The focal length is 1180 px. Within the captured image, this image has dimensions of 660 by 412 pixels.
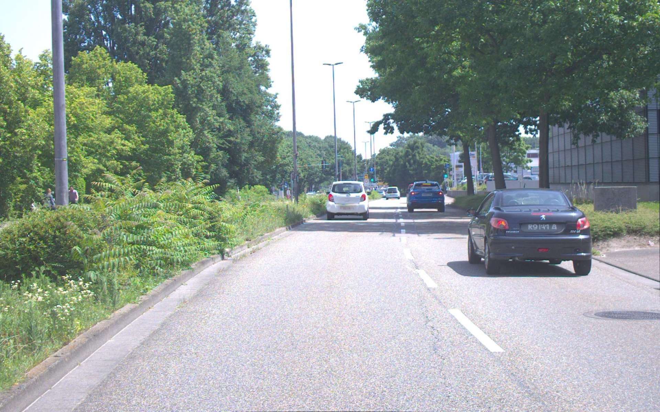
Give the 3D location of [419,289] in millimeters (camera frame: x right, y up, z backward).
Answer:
(1302, -1232, -16696)

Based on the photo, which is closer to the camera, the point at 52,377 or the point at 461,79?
the point at 52,377

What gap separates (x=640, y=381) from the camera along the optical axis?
9141mm

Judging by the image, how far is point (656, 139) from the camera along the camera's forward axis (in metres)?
54.6

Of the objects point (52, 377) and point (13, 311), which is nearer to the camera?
point (52, 377)

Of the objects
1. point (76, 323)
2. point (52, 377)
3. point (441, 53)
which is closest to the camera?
point (52, 377)

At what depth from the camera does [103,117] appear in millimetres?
60365

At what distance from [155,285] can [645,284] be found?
7.70 metres

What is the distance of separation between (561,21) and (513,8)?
12.1 ft

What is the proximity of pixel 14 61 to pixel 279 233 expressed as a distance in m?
24.1

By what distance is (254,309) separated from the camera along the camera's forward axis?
14.1 metres

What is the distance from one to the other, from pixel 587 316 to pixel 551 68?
23957mm

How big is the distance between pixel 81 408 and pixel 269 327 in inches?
180

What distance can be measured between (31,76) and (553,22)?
2489cm

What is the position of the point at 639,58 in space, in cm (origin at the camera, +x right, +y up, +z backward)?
(895, 410, -3382)

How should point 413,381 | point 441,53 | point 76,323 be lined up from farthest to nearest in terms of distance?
point 441,53, point 76,323, point 413,381

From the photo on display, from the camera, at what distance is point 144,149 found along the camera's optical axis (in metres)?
78.9

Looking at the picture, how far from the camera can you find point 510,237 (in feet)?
57.8

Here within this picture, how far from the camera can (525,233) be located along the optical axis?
57.3ft

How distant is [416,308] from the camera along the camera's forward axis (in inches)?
558

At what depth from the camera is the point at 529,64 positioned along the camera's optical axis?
35.4 metres

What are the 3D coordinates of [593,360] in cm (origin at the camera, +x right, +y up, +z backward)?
(231, -137, -1024)

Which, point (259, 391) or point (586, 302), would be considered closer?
point (259, 391)
